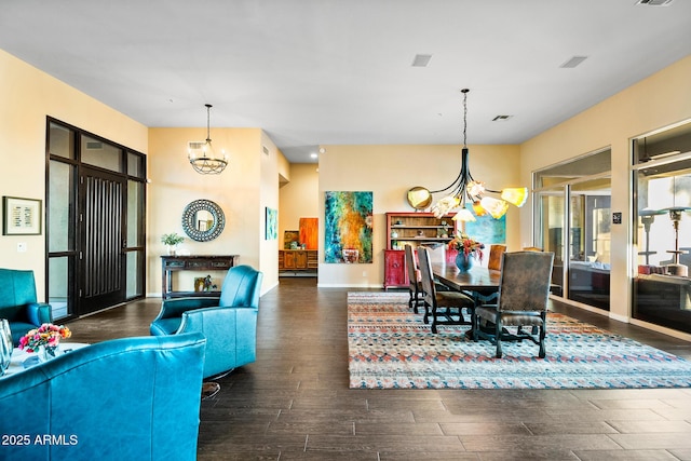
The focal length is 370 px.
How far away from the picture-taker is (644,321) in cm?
502

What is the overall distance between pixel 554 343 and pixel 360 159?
5.68 metres

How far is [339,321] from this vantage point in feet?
17.2

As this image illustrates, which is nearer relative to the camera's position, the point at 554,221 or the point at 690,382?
the point at 690,382

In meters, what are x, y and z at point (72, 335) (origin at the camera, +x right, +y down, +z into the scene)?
(-3.35, 1.29, 4.53)

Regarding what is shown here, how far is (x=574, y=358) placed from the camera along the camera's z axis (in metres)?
3.65

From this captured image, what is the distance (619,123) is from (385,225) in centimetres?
462

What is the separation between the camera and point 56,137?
509 cm

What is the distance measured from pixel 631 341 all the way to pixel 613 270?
5.50ft

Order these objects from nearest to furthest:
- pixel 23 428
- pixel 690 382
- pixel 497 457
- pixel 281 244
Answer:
pixel 23 428 → pixel 497 457 → pixel 690 382 → pixel 281 244

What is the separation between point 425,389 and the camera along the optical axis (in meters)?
2.96

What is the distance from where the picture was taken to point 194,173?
723 centimetres

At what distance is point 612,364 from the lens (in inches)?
137

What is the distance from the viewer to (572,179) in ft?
21.9

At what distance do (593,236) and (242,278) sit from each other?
18.9ft

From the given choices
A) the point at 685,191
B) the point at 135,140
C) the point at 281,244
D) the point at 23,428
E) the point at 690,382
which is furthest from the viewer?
the point at 281,244

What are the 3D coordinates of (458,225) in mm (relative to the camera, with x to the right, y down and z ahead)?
(2551, -122, 8344)

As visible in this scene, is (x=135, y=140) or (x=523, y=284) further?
(x=135, y=140)

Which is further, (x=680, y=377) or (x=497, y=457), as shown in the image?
(x=680, y=377)

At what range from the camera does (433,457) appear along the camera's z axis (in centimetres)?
208

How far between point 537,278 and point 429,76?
283 centimetres

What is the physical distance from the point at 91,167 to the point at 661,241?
322 inches

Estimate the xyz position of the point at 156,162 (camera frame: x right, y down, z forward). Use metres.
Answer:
(-3.72, -1.33, 7.24)
